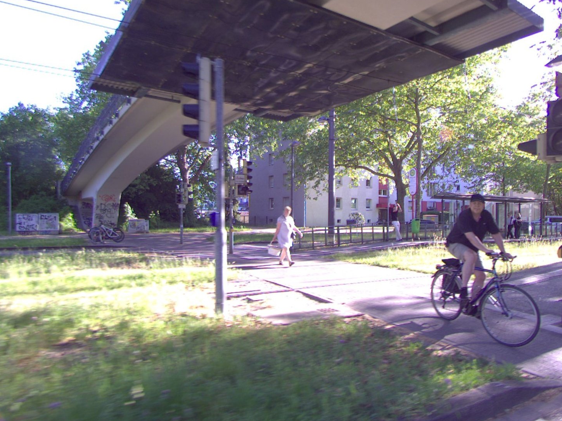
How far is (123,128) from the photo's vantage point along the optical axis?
18.1m

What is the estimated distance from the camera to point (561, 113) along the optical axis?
5144 millimetres

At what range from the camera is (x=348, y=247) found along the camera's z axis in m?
15.3

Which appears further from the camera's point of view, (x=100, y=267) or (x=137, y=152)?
(x=137, y=152)

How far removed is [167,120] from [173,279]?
903cm

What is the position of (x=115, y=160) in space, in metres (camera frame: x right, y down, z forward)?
(-9.27, -2.69, 21.77)

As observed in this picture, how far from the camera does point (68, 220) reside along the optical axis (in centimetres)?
3058

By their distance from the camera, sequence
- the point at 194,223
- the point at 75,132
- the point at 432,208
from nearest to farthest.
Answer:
1. the point at 75,132
2. the point at 194,223
3. the point at 432,208

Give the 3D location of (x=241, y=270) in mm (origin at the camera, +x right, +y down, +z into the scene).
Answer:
(-944, 1384, 9223)

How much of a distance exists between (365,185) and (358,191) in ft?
5.14

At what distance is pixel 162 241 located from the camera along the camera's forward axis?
69.9 feet

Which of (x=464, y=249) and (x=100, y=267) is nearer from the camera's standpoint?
(x=464, y=249)

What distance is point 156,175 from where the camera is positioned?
40634 millimetres

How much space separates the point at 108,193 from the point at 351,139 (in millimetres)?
17986

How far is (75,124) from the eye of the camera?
104 ft

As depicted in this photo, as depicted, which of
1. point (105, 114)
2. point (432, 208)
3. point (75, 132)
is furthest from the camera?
point (432, 208)

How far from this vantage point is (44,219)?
2597 cm

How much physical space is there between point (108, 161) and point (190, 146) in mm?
14246

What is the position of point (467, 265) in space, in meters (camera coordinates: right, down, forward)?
(2.57, 0.74, 5.19)

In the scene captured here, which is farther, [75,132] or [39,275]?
[75,132]

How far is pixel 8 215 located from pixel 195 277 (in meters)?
27.3

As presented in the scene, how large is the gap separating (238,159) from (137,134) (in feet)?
20.1

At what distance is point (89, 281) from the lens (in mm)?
7343
